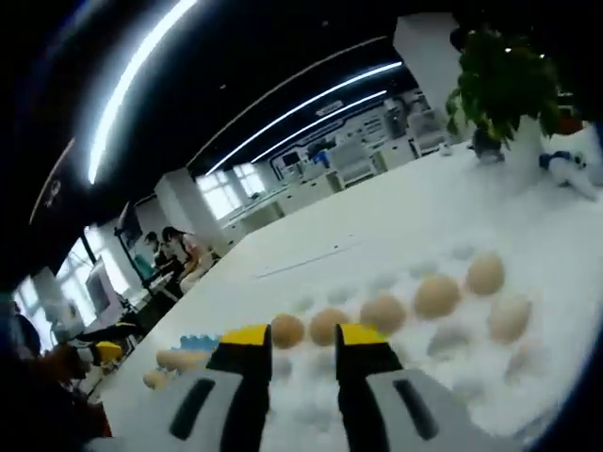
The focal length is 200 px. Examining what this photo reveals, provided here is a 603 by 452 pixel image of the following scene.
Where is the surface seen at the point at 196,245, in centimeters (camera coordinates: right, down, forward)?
(-123.5, 13.9, 204.0)

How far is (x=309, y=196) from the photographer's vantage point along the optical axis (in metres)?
2.612

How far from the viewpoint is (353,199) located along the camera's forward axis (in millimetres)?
717

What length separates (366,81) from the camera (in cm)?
434.9

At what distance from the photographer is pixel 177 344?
345mm

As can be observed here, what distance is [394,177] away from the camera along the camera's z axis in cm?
71.5

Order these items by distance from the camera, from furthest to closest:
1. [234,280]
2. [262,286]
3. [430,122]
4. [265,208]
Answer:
[265,208]
[430,122]
[234,280]
[262,286]

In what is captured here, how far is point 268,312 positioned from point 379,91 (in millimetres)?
6596

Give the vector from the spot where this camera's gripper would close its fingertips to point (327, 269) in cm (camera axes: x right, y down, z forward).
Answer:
(3.2, 1.1, 22.9)

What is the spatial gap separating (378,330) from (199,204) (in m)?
4.710

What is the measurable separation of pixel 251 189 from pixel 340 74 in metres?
3.966

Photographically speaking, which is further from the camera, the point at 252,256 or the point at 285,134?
the point at 285,134

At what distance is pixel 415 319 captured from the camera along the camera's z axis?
13.7 cm

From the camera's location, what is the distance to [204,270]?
207.7cm

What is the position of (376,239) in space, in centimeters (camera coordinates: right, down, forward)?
(13.9, 1.2, 36.2)

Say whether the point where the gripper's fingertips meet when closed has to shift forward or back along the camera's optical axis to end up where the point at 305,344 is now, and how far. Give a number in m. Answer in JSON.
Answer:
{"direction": "forward", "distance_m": 0.050}

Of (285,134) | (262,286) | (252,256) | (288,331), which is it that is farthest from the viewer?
(285,134)

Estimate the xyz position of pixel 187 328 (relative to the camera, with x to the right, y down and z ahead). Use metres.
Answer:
(-0.303, 0.246, 0.406)

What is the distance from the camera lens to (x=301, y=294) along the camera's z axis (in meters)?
0.326

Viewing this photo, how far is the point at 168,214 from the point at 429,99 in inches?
225.10

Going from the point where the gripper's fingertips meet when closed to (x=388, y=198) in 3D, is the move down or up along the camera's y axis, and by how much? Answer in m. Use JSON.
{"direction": "up", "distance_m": 0.157}

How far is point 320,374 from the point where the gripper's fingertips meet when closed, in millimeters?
67

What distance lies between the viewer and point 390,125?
2.526 meters

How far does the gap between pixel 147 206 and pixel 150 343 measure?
15.893 feet

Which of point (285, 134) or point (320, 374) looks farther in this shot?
point (285, 134)

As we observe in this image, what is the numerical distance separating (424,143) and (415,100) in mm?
4080
